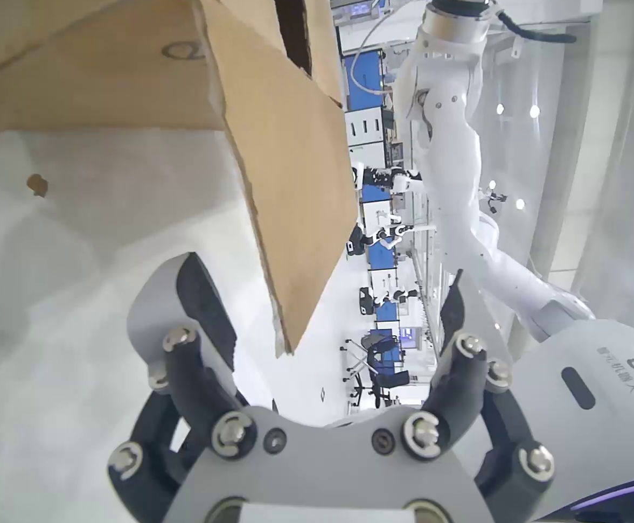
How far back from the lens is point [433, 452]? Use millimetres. 53 millimetres.
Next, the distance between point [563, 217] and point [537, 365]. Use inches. 262.8 inches.
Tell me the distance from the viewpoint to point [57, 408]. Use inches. 6.1 inches.
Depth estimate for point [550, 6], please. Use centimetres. 339.0 centimetres.
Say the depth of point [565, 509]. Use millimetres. 300 millimetres.
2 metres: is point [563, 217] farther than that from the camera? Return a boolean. True
